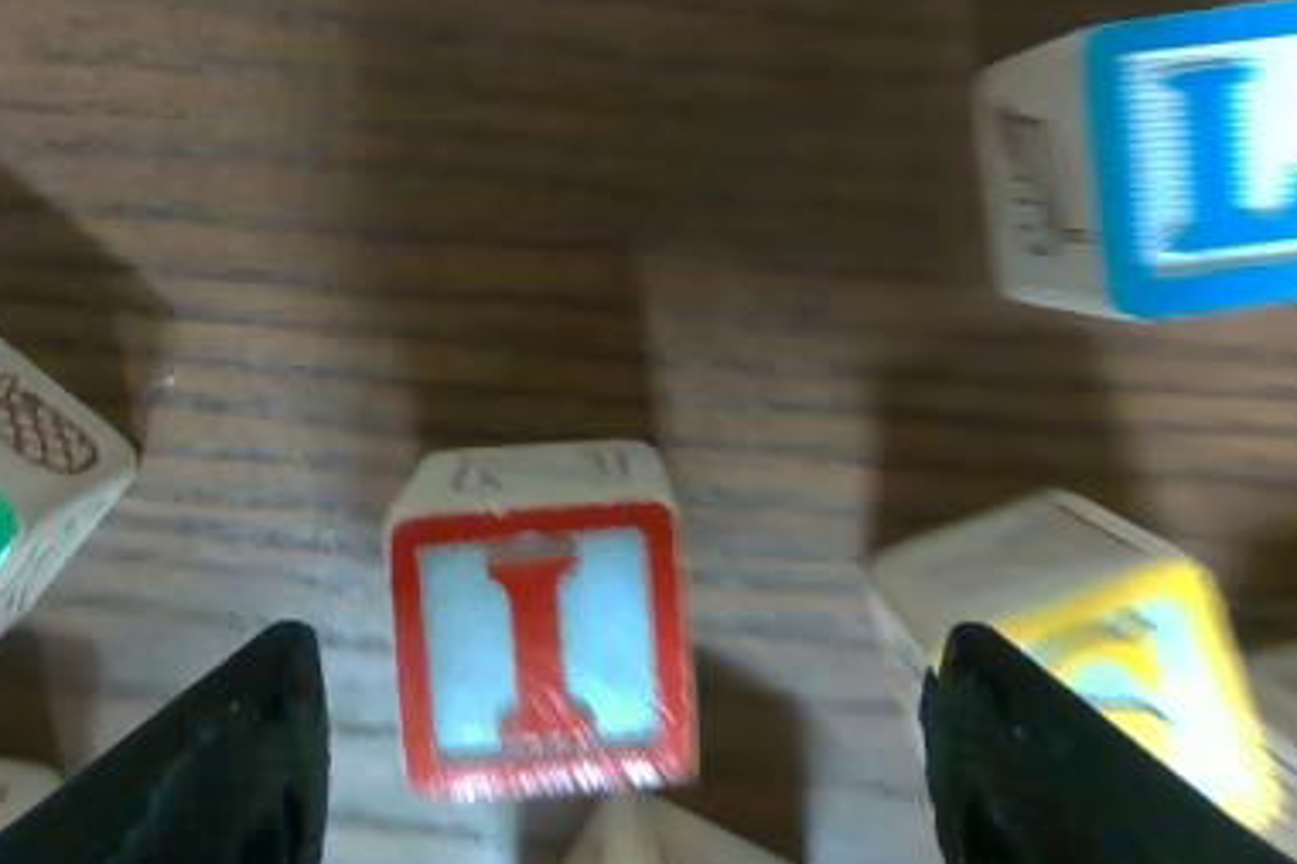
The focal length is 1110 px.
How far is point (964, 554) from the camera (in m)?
0.133
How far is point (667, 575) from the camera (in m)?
0.110
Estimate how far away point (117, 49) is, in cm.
13.5
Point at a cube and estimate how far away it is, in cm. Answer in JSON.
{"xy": [1182, 138], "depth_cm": 11.0}
